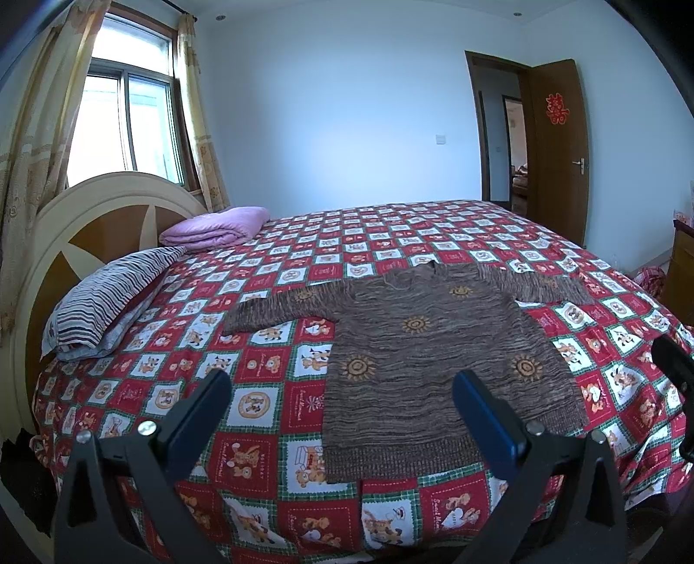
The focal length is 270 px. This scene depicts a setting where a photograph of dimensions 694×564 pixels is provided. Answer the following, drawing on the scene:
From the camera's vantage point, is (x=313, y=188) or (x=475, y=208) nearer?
(x=475, y=208)

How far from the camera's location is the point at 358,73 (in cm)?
176.5

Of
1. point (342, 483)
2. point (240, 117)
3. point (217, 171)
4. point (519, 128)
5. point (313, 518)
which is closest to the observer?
point (313, 518)

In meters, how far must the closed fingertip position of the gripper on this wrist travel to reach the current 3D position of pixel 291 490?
0.24

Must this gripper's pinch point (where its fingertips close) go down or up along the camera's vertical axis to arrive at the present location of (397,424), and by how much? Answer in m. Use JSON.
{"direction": "down", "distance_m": 0.130}

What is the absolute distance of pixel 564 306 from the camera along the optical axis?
430mm

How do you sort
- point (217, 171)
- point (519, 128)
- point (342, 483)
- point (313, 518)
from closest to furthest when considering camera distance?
1. point (313, 518)
2. point (342, 483)
3. point (217, 171)
4. point (519, 128)

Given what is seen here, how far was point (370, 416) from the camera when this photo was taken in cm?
32.3

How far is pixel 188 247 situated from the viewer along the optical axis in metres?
1.15

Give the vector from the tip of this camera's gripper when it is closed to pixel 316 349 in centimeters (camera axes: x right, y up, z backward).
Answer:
(-3.8, -6.1, -33.0)

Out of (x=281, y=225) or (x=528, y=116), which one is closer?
(x=281, y=225)

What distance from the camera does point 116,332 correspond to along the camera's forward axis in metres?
0.50

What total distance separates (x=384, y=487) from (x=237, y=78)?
2863 millimetres

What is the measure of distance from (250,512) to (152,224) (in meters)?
1.42

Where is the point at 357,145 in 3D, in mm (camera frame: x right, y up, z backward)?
(168, 1341, -2111)

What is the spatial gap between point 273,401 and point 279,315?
241 millimetres

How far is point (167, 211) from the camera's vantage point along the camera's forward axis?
1247 millimetres

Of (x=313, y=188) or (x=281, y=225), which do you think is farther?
(x=313, y=188)

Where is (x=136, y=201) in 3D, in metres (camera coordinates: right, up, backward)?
(-1.011, 0.468, -0.983)

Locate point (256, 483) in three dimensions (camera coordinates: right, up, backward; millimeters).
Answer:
(-101, -232, -255)

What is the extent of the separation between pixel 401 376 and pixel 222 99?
2699 millimetres

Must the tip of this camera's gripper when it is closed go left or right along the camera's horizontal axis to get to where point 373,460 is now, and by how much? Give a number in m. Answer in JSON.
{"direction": "right", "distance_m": 0.041}

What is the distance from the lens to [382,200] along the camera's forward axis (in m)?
2.34

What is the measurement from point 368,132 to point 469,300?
83.91 inches

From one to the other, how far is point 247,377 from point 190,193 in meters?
1.58

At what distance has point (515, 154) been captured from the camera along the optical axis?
11.011 feet

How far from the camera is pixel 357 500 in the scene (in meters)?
0.23
